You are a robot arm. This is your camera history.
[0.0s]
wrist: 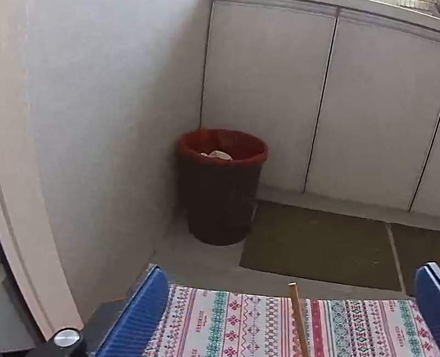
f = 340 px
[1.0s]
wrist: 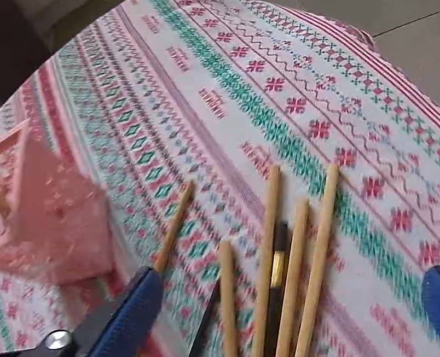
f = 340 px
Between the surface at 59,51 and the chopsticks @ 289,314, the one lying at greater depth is the surface at 59,51.
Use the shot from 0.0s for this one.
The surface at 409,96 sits 91.9 cm from the camera.
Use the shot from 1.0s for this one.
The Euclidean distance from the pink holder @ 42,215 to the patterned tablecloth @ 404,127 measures 24.4 cm.
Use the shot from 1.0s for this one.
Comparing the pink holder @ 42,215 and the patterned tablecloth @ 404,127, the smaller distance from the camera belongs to the pink holder.
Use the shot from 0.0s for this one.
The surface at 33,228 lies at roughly 32.8 cm from the camera.
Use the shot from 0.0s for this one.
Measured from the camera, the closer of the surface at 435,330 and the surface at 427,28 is the surface at 435,330.
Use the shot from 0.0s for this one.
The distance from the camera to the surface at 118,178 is 72.5 cm.
